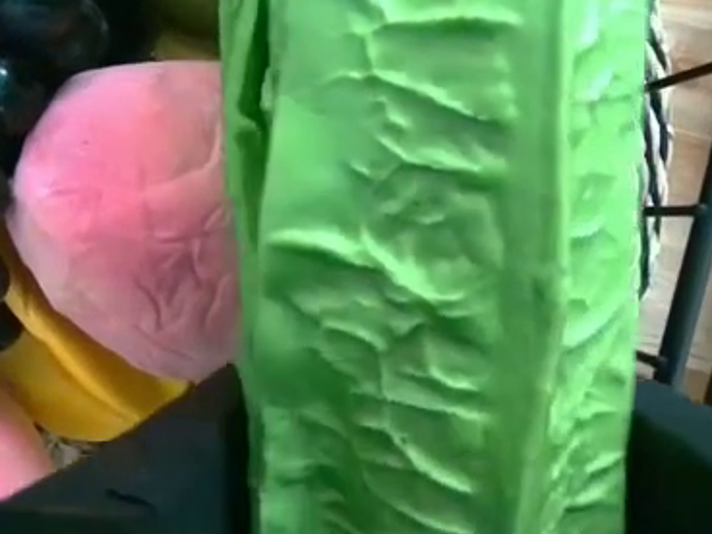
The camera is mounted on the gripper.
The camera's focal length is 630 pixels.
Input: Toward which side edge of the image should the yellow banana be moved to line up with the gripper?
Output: right
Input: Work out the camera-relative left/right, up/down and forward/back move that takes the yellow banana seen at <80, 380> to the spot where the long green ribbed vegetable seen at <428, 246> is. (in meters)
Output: 0.077 right, 0.031 up and 0.090 back
